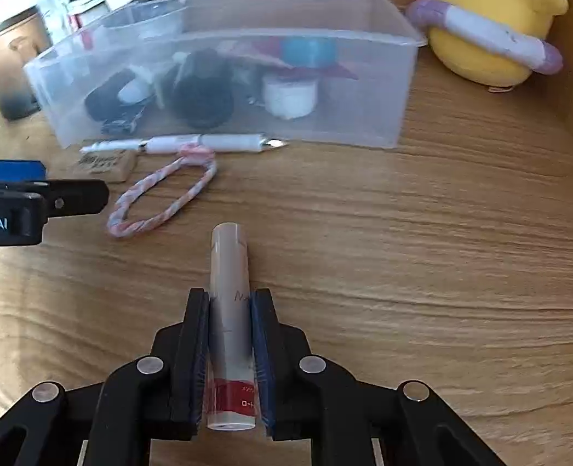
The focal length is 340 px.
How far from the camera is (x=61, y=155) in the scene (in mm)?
217

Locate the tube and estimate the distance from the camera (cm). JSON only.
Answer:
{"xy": [228, 285], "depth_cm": 12.3}

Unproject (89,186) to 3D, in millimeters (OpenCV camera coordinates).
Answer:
(-102, -24, 154)

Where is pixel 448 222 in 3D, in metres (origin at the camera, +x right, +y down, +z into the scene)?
(0.086, -0.005, 0.165)

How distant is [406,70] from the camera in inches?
6.32

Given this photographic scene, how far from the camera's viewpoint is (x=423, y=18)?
236 mm

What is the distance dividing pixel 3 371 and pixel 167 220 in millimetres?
117

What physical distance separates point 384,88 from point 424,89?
0.402 feet

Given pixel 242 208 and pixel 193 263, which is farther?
pixel 242 208

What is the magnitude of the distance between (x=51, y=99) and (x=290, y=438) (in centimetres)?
25.5

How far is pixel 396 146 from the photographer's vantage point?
20.6 cm

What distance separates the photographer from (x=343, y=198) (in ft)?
0.580

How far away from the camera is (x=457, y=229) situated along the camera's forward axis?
16.1 cm

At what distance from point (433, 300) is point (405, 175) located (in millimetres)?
81

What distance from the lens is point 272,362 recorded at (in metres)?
0.084

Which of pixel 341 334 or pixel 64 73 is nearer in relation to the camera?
pixel 341 334

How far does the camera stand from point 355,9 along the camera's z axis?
0.260 meters

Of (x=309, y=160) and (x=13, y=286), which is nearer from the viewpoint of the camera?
(x=13, y=286)
